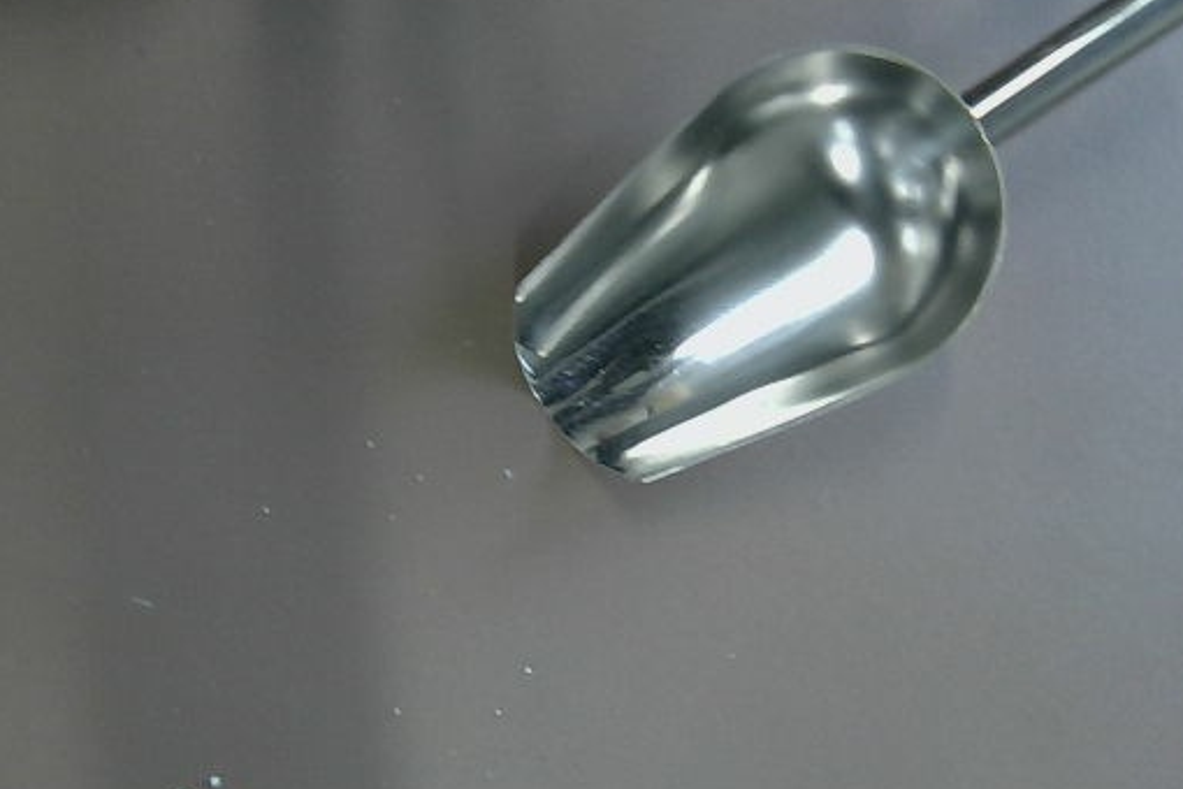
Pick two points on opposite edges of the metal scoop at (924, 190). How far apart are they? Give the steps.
Real size ≈ 7.9 cm
Edge pixels: (807, 53), (991, 268)
Size in the image = √((991 - 807)² + (268 - 53)²) = 283 px
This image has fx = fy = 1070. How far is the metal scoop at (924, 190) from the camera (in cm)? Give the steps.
Distance = focal length × real size / size in the image = 1070 × 7.9 / 283 = 29.9 cm
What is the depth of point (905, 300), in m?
0.316
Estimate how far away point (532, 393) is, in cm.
33.5
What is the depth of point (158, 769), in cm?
33.1
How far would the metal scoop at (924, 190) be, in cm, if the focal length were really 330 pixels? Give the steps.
Distance = focal length × real size / size in the image = 330 × 7.9 / 283 = 9.2 cm
